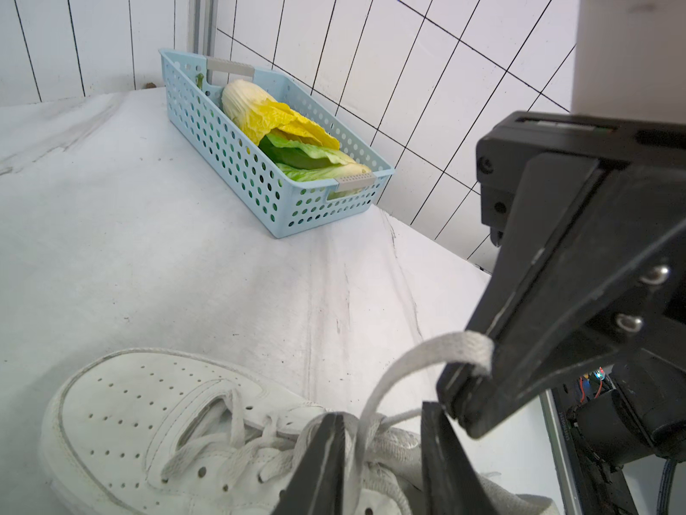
the surface at (x=337, y=101) depth:
51 centimetres
which farther the shoe @ (x=141, y=415) or the surface at (x=319, y=293):
the surface at (x=319, y=293)
far object the surface at (x=218, y=203) vs the surface at (x=411, y=241):
the surface at (x=411, y=241)
which nearer the surface at (x=332, y=297) or the surface at (x=182, y=330):
the surface at (x=182, y=330)
